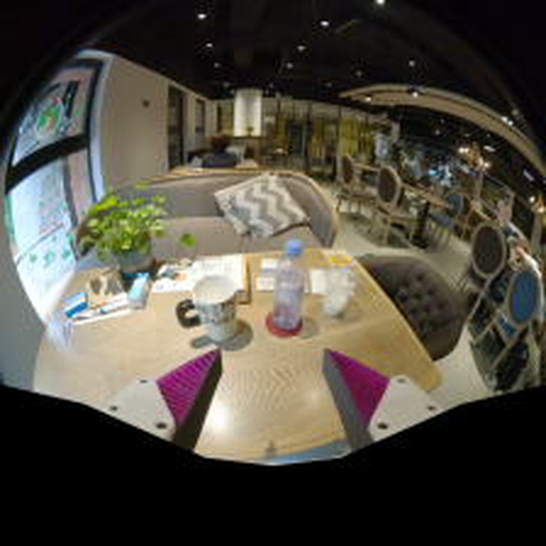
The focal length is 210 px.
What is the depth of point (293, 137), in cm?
518.8
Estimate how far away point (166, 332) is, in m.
0.451
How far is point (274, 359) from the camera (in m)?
0.424
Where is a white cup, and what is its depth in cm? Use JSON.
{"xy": [215, 320], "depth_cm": 40.0}
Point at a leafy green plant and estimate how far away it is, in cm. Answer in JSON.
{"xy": [115, 225], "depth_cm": 46.4}
